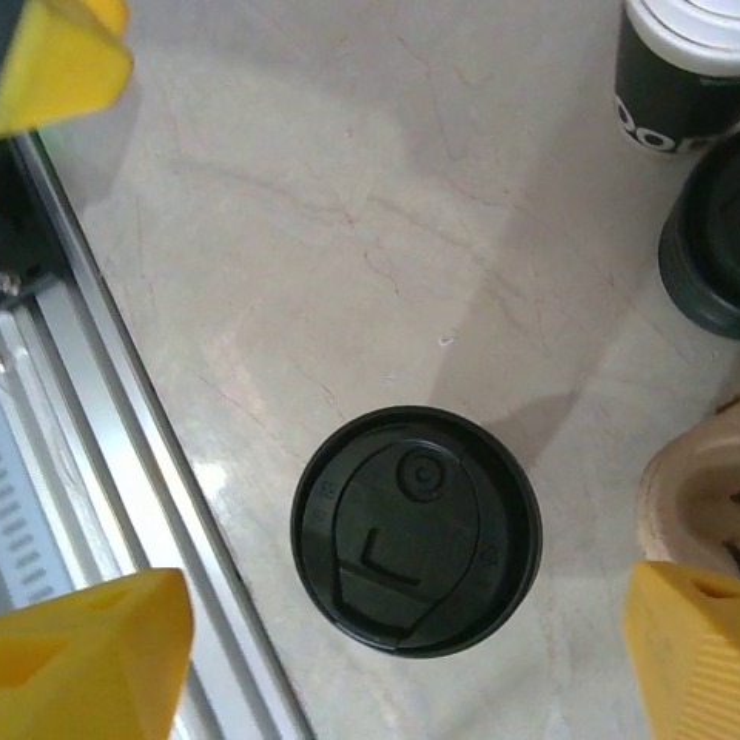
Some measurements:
1. With the photo rotated by one half turn, is the cup to the right or left of the round black lid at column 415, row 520?
Options: left | right
left
2. Which side should I shove the cup from, right or left, so it slides out of the frame across the more distant side edge?
Options: left | right
right
